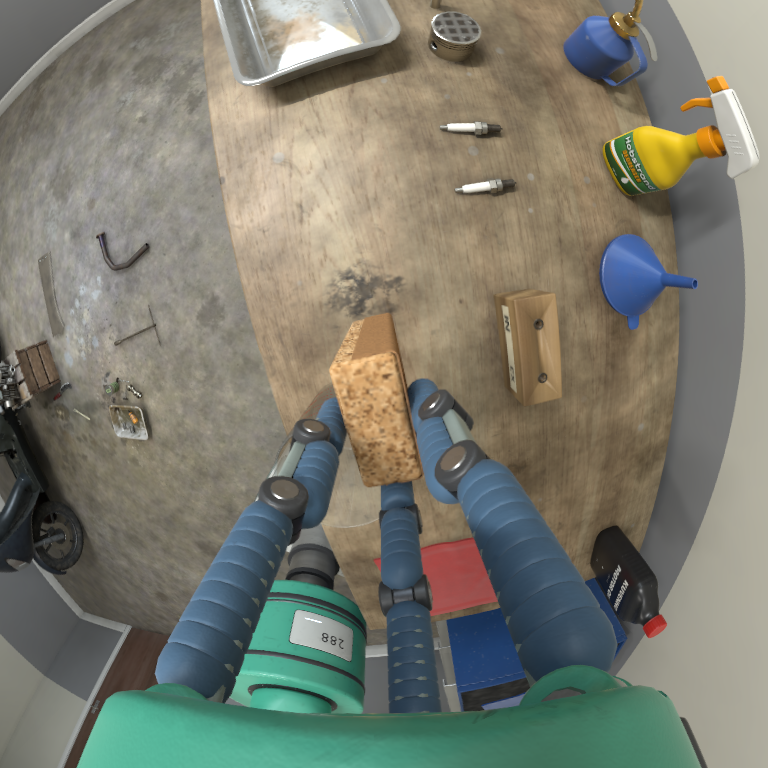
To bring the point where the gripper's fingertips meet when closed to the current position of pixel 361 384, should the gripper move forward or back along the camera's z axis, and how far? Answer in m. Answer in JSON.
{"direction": "back", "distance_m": 0.026}

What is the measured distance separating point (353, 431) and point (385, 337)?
46 mm

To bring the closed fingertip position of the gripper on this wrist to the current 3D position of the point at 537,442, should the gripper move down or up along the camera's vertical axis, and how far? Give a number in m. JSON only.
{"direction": "down", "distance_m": 0.058}

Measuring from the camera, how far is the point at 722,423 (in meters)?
0.344

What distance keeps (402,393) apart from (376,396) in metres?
0.011

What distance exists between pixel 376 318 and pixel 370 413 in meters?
0.096

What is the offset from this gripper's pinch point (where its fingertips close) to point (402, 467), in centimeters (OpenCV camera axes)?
(0.8, 1.2, -1.2)

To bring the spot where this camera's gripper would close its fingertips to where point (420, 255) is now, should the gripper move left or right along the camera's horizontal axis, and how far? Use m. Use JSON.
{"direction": "right", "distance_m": 0.041}

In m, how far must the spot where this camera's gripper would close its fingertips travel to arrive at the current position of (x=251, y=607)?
0.112

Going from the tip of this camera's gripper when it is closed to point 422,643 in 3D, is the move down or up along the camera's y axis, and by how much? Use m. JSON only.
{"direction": "down", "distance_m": 0.058}

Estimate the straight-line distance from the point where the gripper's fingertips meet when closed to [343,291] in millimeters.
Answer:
265

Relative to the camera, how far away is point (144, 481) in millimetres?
1530

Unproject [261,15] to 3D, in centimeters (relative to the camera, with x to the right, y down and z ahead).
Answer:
(-16.5, -49.7, 25.2)

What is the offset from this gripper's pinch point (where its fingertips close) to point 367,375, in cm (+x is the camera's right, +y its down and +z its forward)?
(-0.7, -2.9, -2.7)

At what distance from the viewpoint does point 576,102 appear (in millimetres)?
301

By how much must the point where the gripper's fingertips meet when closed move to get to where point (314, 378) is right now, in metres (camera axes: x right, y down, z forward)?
(-0.087, -0.032, 0.259)

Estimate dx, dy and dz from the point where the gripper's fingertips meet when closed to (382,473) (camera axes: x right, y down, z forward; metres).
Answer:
(-0.001, 0.016, -0.011)

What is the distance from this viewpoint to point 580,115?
30.8 centimetres

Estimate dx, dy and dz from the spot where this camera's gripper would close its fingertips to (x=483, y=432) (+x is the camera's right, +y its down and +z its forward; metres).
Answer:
(0.134, 0.040, 0.285)

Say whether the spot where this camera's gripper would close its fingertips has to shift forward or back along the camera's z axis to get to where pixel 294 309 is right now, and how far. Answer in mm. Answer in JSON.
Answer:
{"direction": "forward", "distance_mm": 231}
